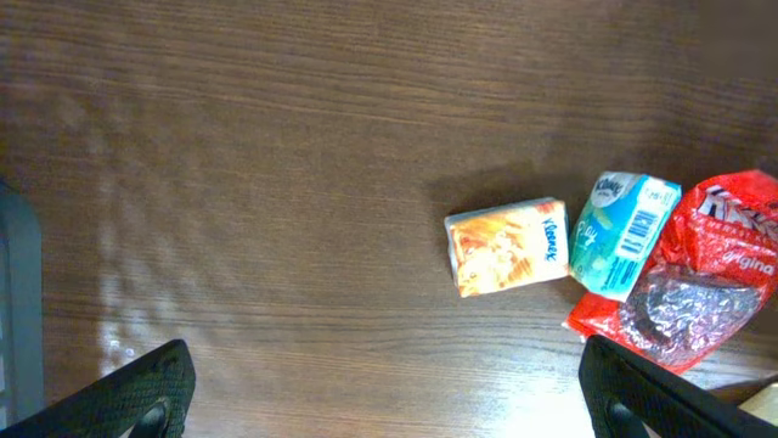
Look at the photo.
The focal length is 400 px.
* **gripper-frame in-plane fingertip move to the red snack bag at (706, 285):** Right 20 centimeters; down 8 centimeters.
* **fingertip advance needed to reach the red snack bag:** 14 centimeters.
